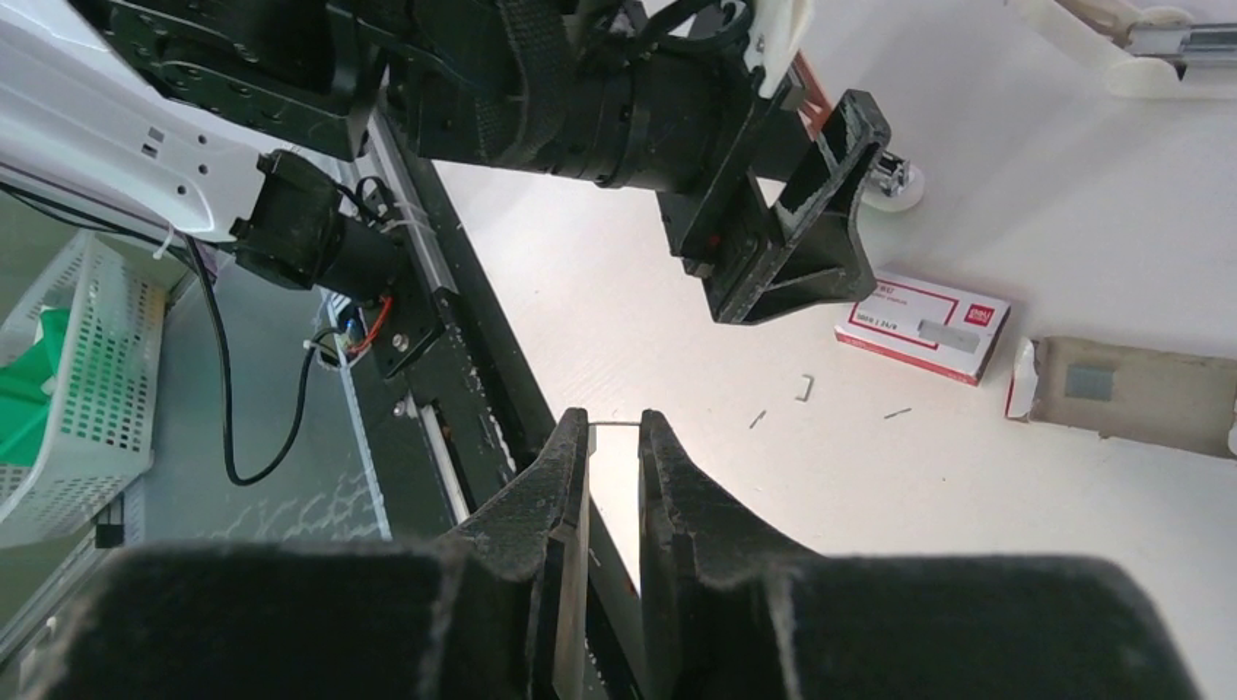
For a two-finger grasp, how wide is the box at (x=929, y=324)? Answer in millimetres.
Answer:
39
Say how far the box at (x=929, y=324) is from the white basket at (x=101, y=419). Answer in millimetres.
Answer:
791
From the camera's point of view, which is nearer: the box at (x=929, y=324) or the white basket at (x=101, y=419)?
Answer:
box
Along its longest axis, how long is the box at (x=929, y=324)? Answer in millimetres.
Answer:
59
